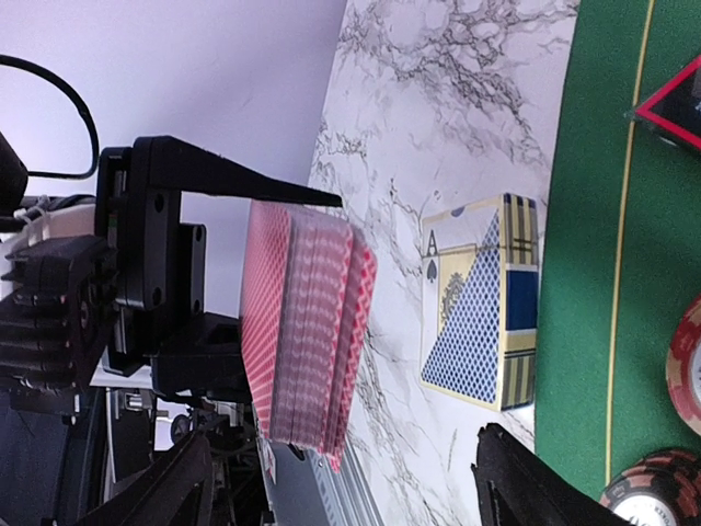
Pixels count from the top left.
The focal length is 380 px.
The blue-patterned card box at (482, 312) lies at roughly 0.151 metres from the camera.
Seen from the camera, the spot at (325, 319) lies at a depth of 0.086 metres.
A string stretched from the blue-patterned card box at (482, 312) to the spot at (331, 486) would measure 0.313 metres.
The distance from the camera to the spot at (167, 69) is 0.427 metres.
Between the spot at (146, 351) and the spot at (356, 34), the one that lies farther from the camera is the spot at (356, 34).
Going straight from the spot at (356, 34) to the spot at (325, 319) covers 0.391 metres.
